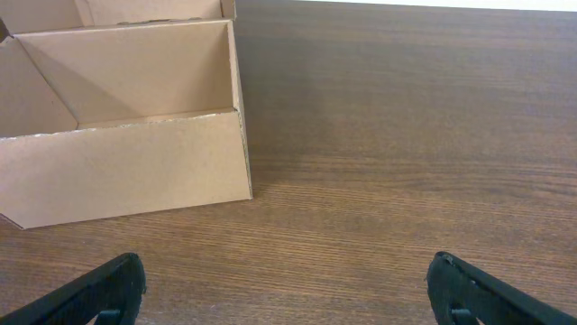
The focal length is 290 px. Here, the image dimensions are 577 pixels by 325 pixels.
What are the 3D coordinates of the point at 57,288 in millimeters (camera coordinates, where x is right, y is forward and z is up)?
(-171, 213, -92)

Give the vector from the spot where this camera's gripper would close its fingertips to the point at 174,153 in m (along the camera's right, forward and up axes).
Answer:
(-0.079, 0.106, 0.041)

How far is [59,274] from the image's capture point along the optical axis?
219 millimetres

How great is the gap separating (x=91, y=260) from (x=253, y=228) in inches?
5.03

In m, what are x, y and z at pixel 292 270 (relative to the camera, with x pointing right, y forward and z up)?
(0.002, 0.223, -0.082)

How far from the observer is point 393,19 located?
0.50 m

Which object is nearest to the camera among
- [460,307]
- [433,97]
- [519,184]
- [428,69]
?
[460,307]

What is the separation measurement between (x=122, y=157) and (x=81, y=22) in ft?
0.98

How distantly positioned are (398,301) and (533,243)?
13.0cm

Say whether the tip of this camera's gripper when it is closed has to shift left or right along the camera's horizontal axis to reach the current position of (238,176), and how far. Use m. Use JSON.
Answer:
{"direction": "left", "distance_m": 0.040}

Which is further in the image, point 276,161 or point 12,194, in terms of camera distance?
point 276,161

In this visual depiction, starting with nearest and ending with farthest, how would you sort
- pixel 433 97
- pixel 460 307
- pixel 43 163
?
pixel 460 307
pixel 43 163
pixel 433 97

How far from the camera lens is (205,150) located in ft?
0.66

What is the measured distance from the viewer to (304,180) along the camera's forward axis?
27.8 cm

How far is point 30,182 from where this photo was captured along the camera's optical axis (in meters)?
0.20

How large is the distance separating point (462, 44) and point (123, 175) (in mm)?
490

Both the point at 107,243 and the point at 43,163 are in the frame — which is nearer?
the point at 43,163

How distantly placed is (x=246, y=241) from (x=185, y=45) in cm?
19.3

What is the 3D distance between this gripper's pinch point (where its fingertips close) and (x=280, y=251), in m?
0.14

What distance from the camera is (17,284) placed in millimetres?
214

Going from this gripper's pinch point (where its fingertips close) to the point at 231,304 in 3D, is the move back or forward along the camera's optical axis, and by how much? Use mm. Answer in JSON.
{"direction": "forward", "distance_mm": 112}

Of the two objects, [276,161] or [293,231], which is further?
[276,161]

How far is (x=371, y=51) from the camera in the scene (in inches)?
16.88

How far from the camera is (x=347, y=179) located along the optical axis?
279 millimetres

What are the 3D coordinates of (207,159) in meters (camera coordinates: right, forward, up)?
(-0.059, 0.210, 0.003)

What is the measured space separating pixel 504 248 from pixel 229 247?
22.3 cm

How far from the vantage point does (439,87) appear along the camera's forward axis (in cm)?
37.6
